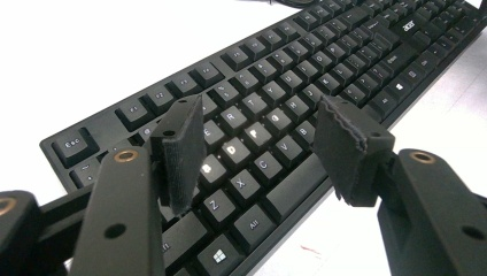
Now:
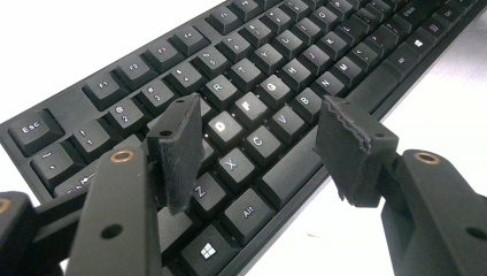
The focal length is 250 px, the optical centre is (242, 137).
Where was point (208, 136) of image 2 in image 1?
[221, 157]
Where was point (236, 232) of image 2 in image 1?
[243, 241]
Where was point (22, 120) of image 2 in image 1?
[65, 136]
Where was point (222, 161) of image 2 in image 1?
[232, 180]
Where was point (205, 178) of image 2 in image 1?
[218, 194]
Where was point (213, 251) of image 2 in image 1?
[223, 256]
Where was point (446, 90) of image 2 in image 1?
[423, 127]
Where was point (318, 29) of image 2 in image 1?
[316, 70]
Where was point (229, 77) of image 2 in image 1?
[239, 108]
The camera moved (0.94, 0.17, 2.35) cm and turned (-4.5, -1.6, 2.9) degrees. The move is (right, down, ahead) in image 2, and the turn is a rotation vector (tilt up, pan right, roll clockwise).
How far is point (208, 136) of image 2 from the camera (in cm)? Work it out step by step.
In image 1: (221, 157)
Lens distortion: small
Without the rotation = (221, 157) rotated by (4.5, 1.6, -2.9) degrees = (229, 138)
Shift in x = 229 - 208 = 21 px
Pixels from centre = 229 - 242 = -13 px
Depth = (focal length * move right - pixels from centre * move ahead) / shift = (250 * 0.94 - (-13) * 2.35) / 21 = (235 - (-30.55)) / 21 = 265.55 / 21 = 12.6 cm
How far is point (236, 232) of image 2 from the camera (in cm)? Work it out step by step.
In image 1: (243, 241)
Lens distortion: small
Without the rotation = (243, 241) rotated by (4.5, 1.6, -2.9) degrees = (254, 218)
Shift in x = 254 - 236 = 18 px
Pixels from centre = 254 - 242 = 12 px
Depth = (focal length * move right - pixels from centre * move ahead) / shift = (250 * 0.94 - 12 * 2.35) / 18 = (235 - 28.2) / 18 = 206.8 / 18 = 11.5 cm
